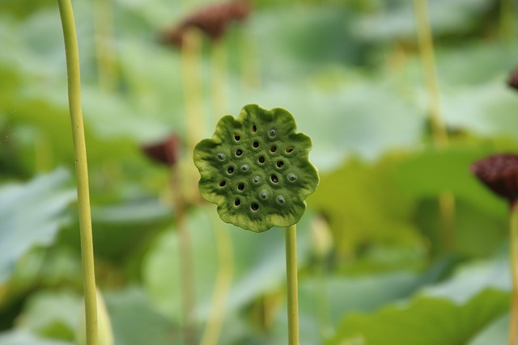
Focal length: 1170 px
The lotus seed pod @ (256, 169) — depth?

1.037 meters, roughly.

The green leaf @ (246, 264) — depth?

2.092 meters, roughly.

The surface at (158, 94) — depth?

3.118 meters, roughly.

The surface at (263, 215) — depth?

1.028 meters, roughly.

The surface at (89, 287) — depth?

1.059 meters, roughly.

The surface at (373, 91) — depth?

2.549 meters, roughly.

